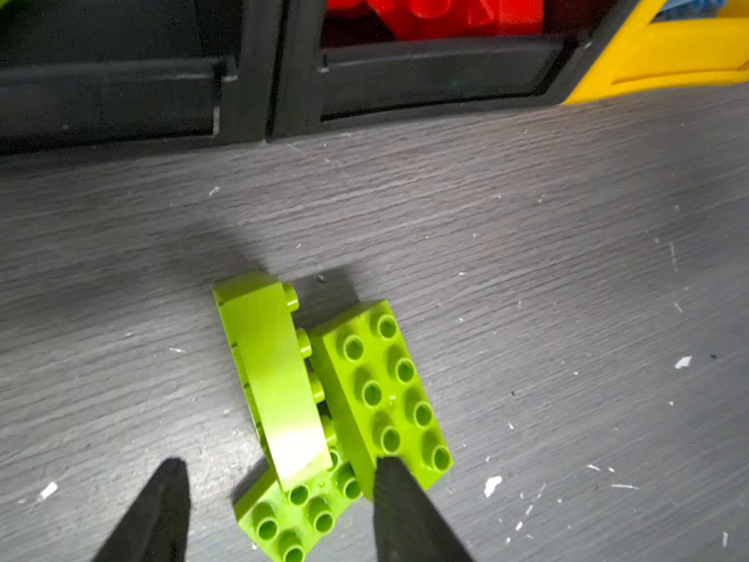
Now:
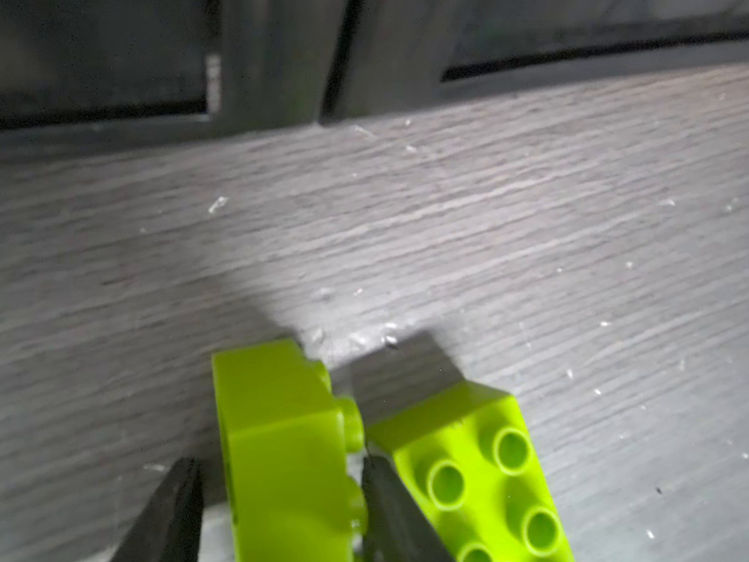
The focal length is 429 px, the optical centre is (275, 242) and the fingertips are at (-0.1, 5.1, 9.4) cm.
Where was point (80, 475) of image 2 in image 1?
[132, 351]
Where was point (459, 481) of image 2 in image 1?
[360, 347]
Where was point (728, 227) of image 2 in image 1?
[541, 213]
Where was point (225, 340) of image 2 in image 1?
[219, 272]
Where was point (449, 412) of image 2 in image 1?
[355, 313]
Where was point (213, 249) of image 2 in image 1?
[212, 217]
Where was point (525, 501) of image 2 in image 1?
[396, 356]
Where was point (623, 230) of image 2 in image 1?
[468, 213]
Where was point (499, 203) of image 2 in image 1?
[384, 194]
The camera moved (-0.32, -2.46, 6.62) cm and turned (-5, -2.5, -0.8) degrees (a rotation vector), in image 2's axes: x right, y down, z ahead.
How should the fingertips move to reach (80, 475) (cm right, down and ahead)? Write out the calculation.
Same point in image 1: (132, 351)
Lens distortion: small
With the camera's turn undone = (132, 351) rotated by (5, 2.5, 0.8) degrees = (154, 309)
Shift in y = 309 - 475 = -166 px
Pixels from centre = 309 - 242 = 67 px
Depth = (focal length * move down - pixels from centre * move ahead) / shift = (429 * (-2.46) - 67 * 6.62) / (-166) = (-1055.34 - 443.54) / (-166) = -1498.88 / (-166) = 9.0 cm
Right of the camera ≈ -4.1 cm
Down from the camera ≈ 4.6 cm
Offset = (right, down, depth) - fingertips = (-4.1, 4.6, 9.0) - (-0.1, 5.1, 9.4) = (-4.0, -0.5, -0.4) cm
Between the fingers? maybe
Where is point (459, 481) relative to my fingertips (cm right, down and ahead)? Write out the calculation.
Same point in image 1: (360, 347)
Lens distortion: small
With the camera's turn undone = (360, 347) rotated by (5, 2.5, 0.8) degrees = (377, 310)
Shift in y = 310 - 481 = -171 px
Pixels from centre = 310 - 242 = 68 px
Depth = (focal length * move down - pixels from centre * move ahead) / shift = (429 * (-2.46) - 68 * 6.62) / (-171) = (-1055.34 - 450.16) / (-171) = -1505.5 / (-171) = 8.8 cm
Right of the camera ≈ 3.8 cm
Down from the camera ≈ 4.6 cm
Offset = (right, down, depth) - fingertips = (3.8, 4.6, 8.8) - (-0.1, 5.1, 9.4) = (3.9, -0.5, -0.6) cm
Between the fingers? maybe
